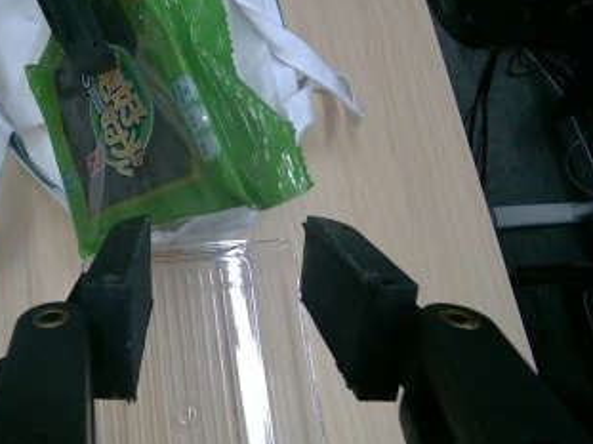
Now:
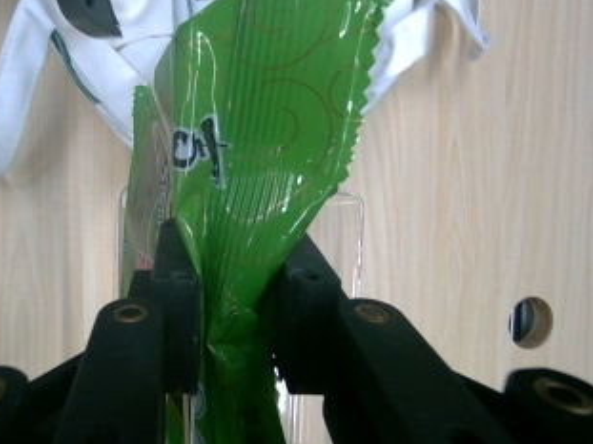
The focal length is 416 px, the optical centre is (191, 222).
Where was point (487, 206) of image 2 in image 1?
[401, 242]
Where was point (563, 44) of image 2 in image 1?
[422, 110]
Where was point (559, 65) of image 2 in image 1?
[424, 125]
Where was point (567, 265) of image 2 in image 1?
[479, 283]
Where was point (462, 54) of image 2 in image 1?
[349, 123]
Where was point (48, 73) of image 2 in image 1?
[8, 169]
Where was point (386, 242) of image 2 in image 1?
hidden
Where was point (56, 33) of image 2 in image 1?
[14, 135]
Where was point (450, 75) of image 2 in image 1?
[345, 140]
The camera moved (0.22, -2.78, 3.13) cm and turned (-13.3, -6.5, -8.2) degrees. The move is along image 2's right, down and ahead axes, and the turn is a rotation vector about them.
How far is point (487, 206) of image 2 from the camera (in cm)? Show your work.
Match in image 1: (401, 242)
Lens distortion: small
Corrected for the turn = (401, 242) rotated by (13.3, 6.5, 8.2) degrees = (468, 179)
Shift in y = 179 - 206 = -27 px
Pixels from centre = 179 - 222 = -43 px
Depth = (focal length · move down - pixels from centre · move ahead) / shift = (416 · (-2.78) - (-43) · 3.13) / (-27) = (-1156.48 - (-134.59)) / (-27) = -1021.89 / (-27) = 37.8 cm
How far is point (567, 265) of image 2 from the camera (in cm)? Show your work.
Match in image 1: (479, 283)
Lens distortion: small
Corrected for the turn = (479, 283) rotated by (13.3, 6.5, 8.2) degrees = (542, 234)
Shift in y = 234 - 265 = -31 px
Pixels from centre = 234 - 222 = 12 px
Depth = (focal length · move down - pixels from centre · move ahead) / shift = (416 · (-2.78) - 12 · 3.13) / (-31) = (-1156.48 - 37.56) / (-31) = -1194.04 / (-31) = 38.5 cm
